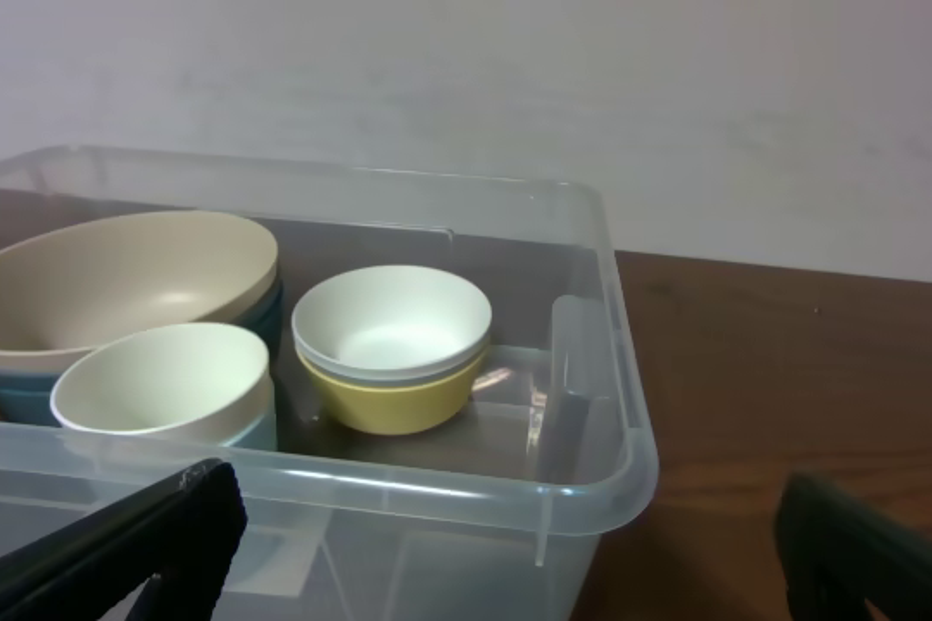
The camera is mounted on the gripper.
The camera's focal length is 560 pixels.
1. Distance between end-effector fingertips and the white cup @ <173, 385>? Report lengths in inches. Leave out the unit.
7.7
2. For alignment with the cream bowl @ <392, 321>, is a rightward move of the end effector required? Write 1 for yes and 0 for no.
0
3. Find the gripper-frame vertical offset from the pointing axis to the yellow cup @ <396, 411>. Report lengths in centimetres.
11.3 down
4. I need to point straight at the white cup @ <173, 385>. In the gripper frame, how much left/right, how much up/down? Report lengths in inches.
5.4 left, then 2.2 down
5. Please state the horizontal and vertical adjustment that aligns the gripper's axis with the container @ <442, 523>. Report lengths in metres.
0.016 left, then 0.043 down
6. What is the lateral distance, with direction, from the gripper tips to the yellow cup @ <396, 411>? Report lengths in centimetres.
6.0 left
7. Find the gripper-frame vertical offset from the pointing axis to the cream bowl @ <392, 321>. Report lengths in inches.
3.7 down
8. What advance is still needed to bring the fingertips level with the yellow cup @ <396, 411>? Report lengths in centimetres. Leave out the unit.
19.1
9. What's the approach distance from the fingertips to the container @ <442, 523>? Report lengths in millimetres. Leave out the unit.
40
